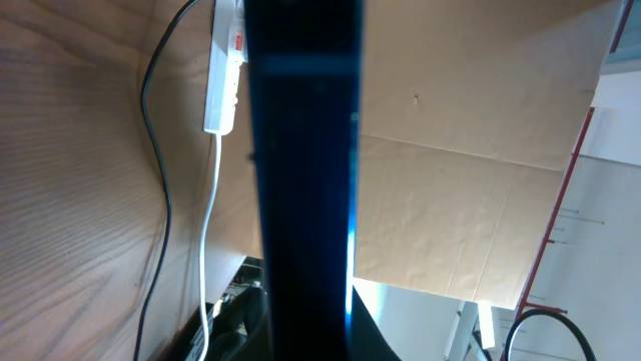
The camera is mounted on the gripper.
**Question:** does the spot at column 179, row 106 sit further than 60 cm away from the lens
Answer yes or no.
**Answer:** no

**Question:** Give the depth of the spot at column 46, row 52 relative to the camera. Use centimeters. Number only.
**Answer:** 19.2

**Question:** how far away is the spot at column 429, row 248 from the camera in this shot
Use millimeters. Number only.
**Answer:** 937

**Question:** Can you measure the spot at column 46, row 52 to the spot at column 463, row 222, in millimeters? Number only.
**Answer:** 932

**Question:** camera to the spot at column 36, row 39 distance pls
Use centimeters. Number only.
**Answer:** 18.4

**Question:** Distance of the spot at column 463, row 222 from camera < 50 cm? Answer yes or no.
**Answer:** no

